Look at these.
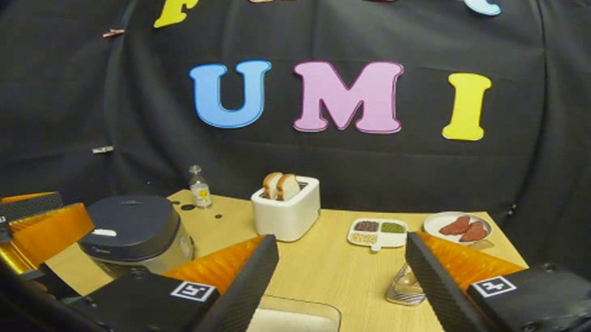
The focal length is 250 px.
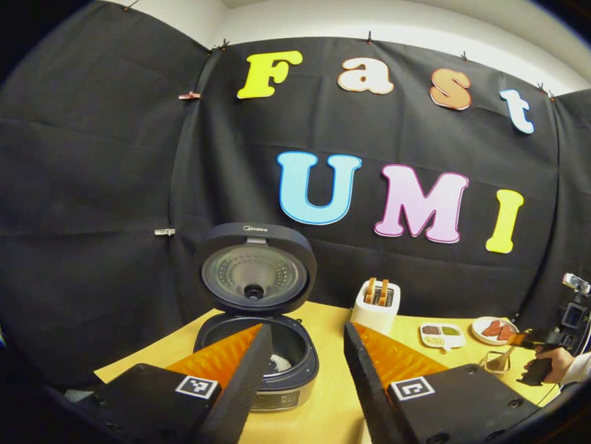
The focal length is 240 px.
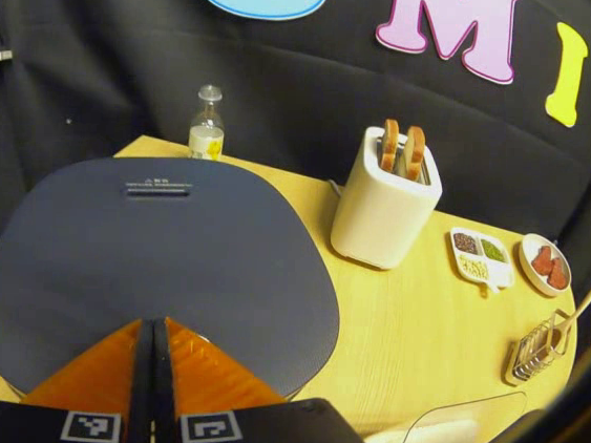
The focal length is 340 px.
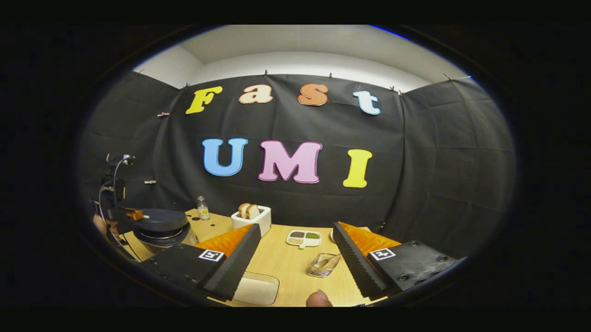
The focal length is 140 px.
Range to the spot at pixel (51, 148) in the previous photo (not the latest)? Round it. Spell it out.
seventy-four centimetres
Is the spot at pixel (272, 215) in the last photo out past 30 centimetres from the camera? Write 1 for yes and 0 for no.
1
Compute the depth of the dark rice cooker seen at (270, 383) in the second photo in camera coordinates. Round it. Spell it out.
twenty-nine centimetres
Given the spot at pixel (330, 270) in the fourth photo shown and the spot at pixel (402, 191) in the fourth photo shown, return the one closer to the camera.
the spot at pixel (330, 270) in the fourth photo shown
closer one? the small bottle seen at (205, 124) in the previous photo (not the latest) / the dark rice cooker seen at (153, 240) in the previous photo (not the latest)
the dark rice cooker
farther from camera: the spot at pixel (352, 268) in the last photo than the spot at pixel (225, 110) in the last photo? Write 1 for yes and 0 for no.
0
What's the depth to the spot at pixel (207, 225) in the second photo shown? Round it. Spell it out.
one hundred eight centimetres
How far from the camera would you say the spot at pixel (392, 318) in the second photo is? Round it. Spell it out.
fifty-eight centimetres
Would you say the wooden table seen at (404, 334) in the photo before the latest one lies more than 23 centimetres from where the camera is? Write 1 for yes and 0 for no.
1
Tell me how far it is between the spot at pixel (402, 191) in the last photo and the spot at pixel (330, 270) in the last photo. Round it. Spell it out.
eighty centimetres
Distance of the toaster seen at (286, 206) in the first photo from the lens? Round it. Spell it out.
fifty-eight centimetres
